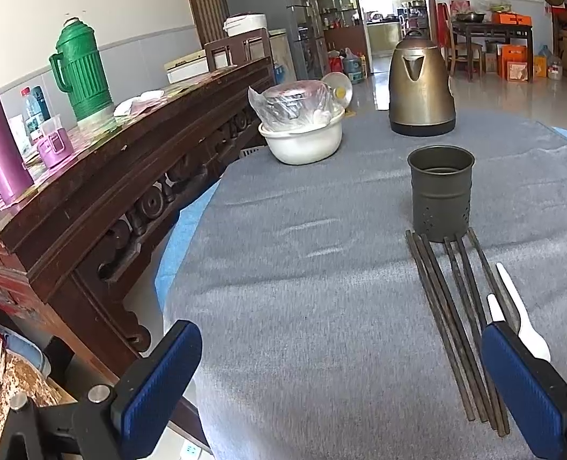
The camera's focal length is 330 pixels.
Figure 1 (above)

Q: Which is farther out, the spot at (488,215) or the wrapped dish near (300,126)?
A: The wrapped dish near (300,126)
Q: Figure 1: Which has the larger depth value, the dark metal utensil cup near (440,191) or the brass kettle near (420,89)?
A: The brass kettle
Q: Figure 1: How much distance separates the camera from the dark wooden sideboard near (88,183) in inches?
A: 15.5 inches
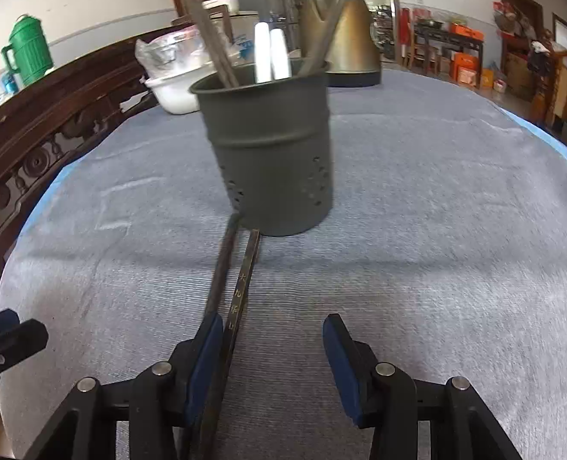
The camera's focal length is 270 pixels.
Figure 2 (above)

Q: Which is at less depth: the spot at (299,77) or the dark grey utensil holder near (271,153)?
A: The spot at (299,77)
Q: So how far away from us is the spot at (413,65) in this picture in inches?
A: 115.6 inches
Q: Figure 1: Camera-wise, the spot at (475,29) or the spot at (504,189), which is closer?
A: The spot at (504,189)
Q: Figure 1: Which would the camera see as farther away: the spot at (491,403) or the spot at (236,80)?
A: The spot at (236,80)
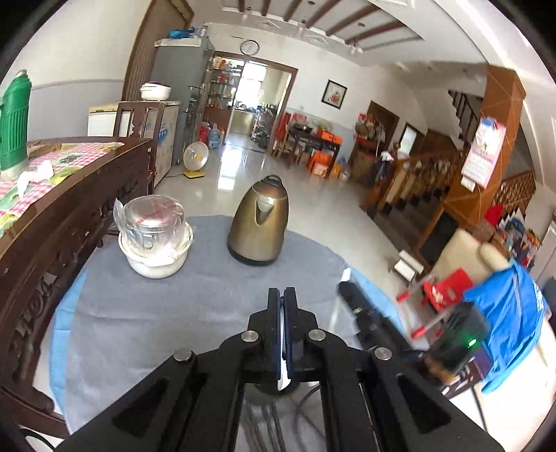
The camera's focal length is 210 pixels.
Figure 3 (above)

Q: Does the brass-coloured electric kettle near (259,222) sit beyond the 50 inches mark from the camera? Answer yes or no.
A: No
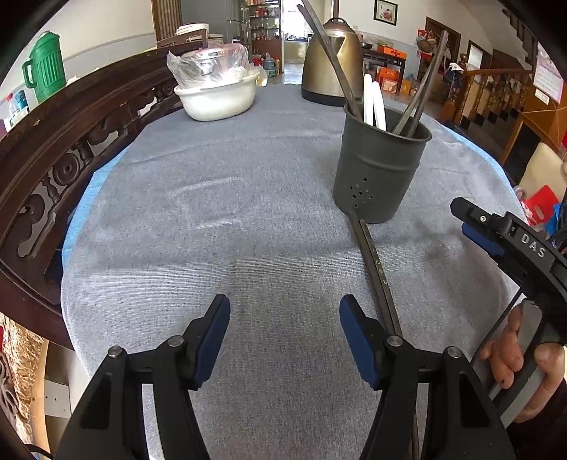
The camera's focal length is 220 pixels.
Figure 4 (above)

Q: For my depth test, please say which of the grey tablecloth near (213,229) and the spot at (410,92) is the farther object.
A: The spot at (410,92)
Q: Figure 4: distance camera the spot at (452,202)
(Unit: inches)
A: 5.9 inches
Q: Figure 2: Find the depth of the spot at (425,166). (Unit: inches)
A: 8.4 inches
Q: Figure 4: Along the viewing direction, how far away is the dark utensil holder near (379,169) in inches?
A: 6.3 inches
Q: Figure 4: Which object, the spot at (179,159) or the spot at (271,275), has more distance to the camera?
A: The spot at (179,159)
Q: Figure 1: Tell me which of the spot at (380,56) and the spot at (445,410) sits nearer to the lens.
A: The spot at (445,410)
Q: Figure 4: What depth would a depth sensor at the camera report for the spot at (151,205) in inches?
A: 9.0 inches
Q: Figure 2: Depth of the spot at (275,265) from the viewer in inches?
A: 6.3 inches
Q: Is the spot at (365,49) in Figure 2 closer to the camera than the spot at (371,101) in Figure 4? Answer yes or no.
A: No
